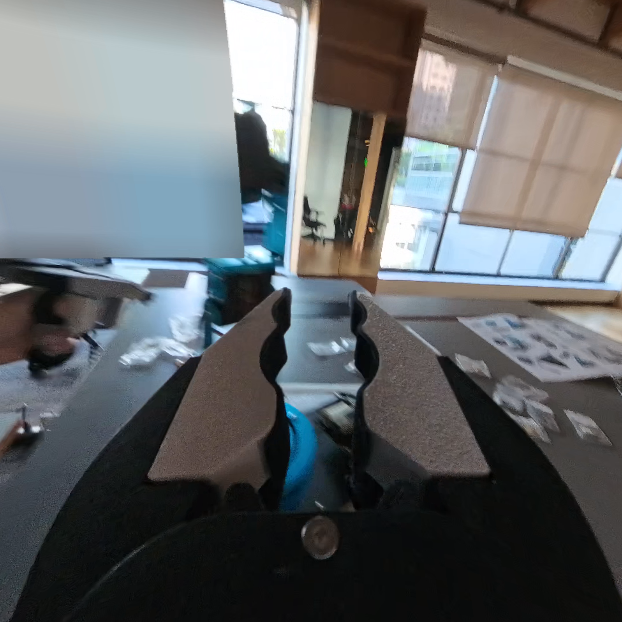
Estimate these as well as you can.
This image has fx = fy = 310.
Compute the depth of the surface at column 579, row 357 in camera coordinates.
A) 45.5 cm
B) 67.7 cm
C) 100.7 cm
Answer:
B
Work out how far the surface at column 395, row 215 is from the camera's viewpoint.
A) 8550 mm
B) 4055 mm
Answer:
B
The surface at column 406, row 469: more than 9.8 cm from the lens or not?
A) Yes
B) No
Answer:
B
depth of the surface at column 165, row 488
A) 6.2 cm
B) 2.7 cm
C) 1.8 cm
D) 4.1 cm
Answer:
A
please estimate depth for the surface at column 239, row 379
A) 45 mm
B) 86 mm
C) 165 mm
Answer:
B
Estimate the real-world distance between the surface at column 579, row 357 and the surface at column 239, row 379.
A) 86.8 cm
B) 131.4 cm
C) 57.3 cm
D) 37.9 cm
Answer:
A
